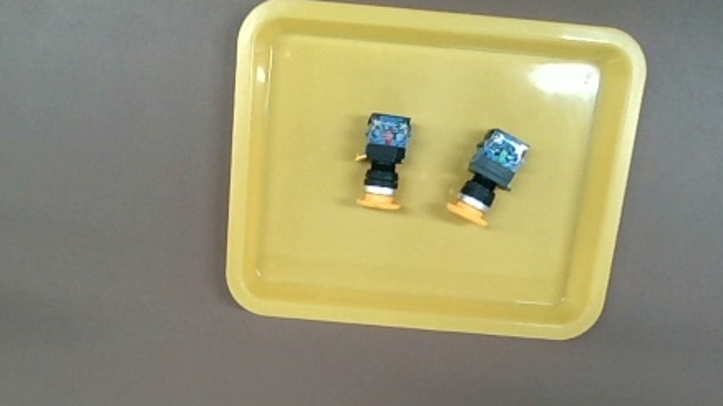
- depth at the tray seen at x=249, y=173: 555 mm
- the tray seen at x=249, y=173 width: 337 mm
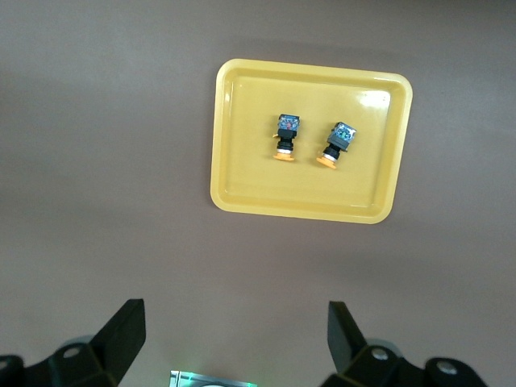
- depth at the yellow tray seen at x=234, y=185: 596 mm
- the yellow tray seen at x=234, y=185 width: 338 mm
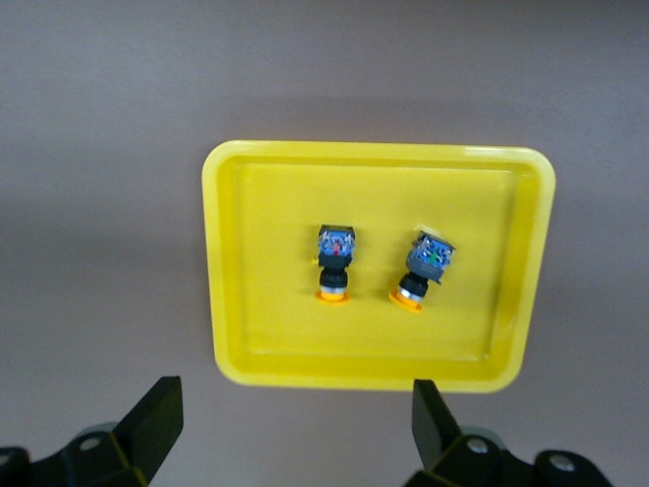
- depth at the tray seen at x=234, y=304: 432 mm
